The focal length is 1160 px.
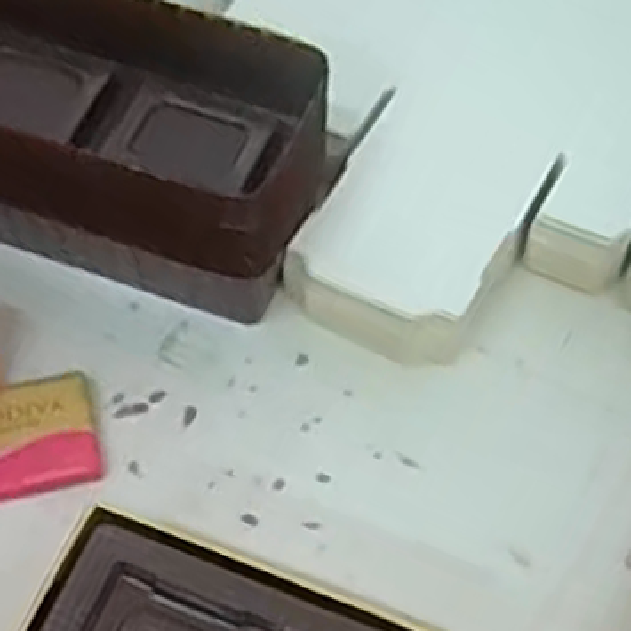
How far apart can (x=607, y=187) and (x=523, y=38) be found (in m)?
0.061

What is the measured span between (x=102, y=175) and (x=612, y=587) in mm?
169

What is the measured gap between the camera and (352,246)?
32.4cm

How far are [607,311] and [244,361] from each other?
106mm

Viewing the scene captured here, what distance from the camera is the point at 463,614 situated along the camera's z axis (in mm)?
291

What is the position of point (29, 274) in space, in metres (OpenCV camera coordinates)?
(-0.086, -0.012, 0.348)

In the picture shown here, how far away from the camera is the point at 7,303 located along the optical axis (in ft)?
1.117

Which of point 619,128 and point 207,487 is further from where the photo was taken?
point 619,128

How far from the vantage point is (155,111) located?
1.064 feet

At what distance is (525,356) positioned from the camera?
333 mm

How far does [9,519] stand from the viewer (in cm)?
30.1

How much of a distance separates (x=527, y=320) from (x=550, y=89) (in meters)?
0.072

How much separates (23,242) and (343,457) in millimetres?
116

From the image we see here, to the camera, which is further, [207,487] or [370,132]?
[370,132]

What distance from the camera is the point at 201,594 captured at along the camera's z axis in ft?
0.865

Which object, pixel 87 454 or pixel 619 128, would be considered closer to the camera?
pixel 87 454

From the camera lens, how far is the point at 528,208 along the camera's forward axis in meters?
0.331

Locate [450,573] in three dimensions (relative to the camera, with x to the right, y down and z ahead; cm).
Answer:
(3.5, 6.7, 29.7)

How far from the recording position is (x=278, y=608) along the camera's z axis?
10.32 inches

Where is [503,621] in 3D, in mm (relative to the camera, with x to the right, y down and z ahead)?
(48, 77, 290)

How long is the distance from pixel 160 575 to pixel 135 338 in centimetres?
9.0
